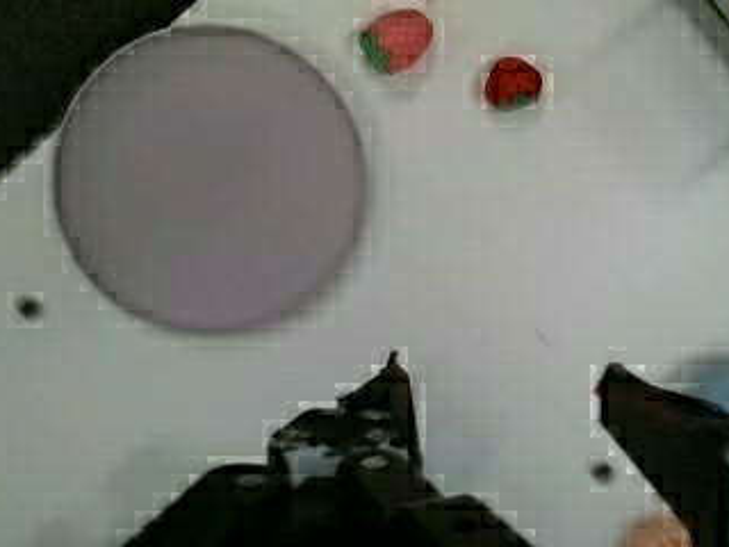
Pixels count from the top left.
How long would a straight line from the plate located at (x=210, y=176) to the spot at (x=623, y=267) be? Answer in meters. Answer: about 0.343 m
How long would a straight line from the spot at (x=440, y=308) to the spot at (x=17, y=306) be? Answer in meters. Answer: about 0.336 m
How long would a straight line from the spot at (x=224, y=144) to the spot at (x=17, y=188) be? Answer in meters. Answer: about 0.168 m
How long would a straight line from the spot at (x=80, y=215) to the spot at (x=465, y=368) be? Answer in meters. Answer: about 0.327 m
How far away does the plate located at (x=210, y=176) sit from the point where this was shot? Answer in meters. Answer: about 0.551 m
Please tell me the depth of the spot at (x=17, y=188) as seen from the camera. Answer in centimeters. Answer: about 56.0 cm
